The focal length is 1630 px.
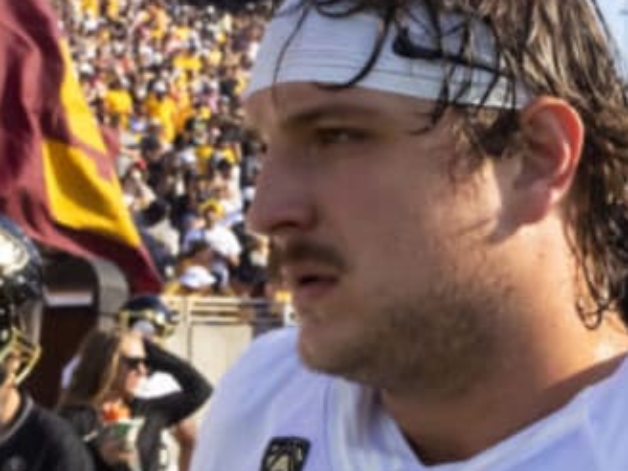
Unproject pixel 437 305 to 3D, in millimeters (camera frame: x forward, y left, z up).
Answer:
(1596, -121, -69)

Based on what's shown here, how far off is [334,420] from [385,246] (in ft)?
0.87

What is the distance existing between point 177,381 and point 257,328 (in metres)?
6.47

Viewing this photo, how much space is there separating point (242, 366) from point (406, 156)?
51 centimetres

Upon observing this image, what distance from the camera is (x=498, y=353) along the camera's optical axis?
162cm

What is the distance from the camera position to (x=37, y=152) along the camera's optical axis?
8533 mm

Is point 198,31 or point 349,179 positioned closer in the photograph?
point 349,179

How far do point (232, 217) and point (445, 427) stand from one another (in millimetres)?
15980

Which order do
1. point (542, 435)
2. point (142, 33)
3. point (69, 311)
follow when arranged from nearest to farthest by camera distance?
point (542, 435) < point (69, 311) < point (142, 33)

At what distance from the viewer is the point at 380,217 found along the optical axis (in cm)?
160

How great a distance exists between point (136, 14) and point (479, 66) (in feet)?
91.0

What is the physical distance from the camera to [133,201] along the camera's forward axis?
16433 millimetres

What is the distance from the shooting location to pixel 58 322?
10.6m

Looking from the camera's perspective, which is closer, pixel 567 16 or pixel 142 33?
pixel 567 16

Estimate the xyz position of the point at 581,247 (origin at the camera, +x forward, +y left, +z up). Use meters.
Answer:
(1.72, -0.28, -0.01)

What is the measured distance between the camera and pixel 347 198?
1.62 meters

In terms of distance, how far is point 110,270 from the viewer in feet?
34.4

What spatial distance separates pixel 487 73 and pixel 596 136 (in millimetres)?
183

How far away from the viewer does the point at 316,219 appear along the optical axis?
162 centimetres

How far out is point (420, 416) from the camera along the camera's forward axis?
5.49 feet

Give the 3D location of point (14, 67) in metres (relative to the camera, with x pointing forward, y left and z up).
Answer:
(8.61, 1.53, 0.85)

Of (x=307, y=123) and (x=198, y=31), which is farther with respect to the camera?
(x=198, y=31)

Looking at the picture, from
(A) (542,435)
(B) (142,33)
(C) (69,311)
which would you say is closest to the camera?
(A) (542,435)
